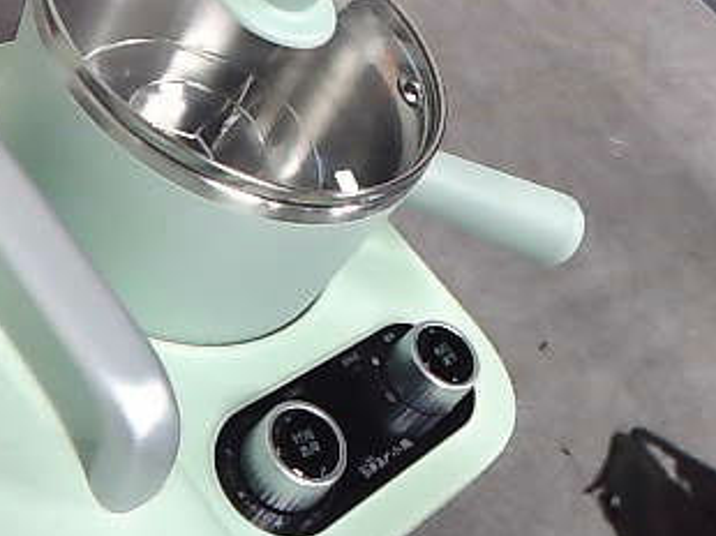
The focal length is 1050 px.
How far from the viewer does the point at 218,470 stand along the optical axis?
1.185ft

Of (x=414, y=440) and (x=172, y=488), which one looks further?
(x=414, y=440)

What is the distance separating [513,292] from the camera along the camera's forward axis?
1.935ft

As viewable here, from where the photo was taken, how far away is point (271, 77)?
371 mm

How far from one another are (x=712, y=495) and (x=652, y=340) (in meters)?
0.533

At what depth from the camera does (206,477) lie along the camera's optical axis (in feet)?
1.174

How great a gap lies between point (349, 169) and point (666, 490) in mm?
284

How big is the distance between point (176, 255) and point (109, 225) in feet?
0.081

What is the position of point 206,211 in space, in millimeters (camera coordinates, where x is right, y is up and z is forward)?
(-48, 18, 328)

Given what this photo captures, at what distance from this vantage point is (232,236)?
0.337 metres

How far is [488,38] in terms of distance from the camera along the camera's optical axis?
0.743 meters

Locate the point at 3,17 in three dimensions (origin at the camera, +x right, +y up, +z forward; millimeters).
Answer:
(-182, 129, 520)

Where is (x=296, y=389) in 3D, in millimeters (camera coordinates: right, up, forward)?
(-23, -46, 397)

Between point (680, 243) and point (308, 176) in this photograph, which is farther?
point (680, 243)

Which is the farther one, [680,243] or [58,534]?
[680,243]

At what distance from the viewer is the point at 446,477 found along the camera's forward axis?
1.354 ft

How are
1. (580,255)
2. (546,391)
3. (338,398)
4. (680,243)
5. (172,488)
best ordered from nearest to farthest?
(172,488), (338,398), (546,391), (580,255), (680,243)

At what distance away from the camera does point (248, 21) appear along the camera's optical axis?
0.338 meters

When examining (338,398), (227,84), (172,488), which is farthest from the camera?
(338,398)

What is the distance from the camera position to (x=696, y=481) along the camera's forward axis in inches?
4.30

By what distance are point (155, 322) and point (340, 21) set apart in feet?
0.441

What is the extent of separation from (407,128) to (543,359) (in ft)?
0.733
